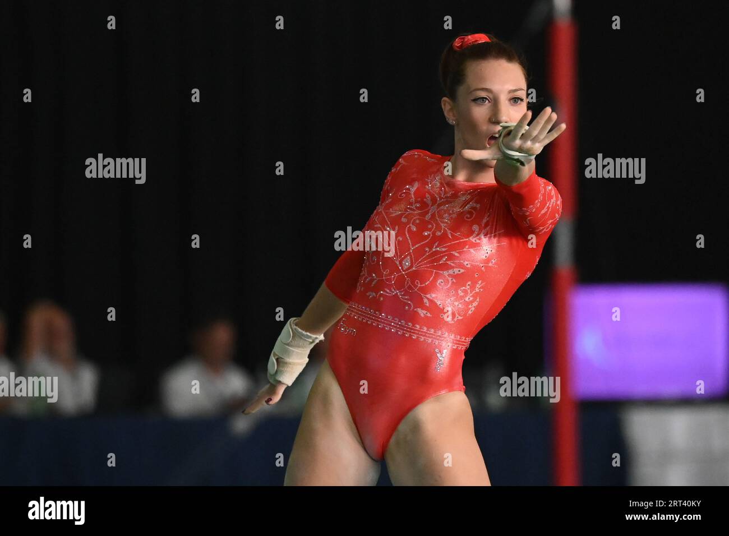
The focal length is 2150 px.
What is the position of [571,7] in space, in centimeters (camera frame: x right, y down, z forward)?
(113, -143, 1175)

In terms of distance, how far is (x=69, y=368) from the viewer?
9906 millimetres

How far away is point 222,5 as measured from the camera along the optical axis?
11437 millimetres

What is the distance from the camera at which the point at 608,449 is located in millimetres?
8961

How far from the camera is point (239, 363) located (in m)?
11.4

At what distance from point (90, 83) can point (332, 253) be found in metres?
1.65

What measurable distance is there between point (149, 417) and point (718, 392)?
308cm

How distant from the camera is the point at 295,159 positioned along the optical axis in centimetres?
1149

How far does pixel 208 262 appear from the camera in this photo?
452 inches

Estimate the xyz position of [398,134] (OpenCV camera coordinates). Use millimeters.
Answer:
(183, -712, 11430)

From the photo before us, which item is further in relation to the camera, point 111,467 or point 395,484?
point 111,467

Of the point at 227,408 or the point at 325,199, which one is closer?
the point at 227,408

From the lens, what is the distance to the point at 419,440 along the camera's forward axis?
4.10 m

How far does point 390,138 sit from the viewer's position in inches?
451

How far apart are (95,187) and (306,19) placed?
1464 mm

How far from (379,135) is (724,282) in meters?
2.13

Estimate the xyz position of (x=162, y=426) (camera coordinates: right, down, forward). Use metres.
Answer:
(-0.82, 0.65, 8.77)

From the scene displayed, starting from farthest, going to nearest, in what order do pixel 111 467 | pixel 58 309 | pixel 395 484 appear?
1. pixel 58 309
2. pixel 111 467
3. pixel 395 484

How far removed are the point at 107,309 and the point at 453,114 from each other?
720 centimetres

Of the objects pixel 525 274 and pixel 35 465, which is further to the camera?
pixel 35 465

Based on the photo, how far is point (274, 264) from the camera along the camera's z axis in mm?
11437

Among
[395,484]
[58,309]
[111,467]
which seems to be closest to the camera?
[395,484]

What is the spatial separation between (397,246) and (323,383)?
32cm
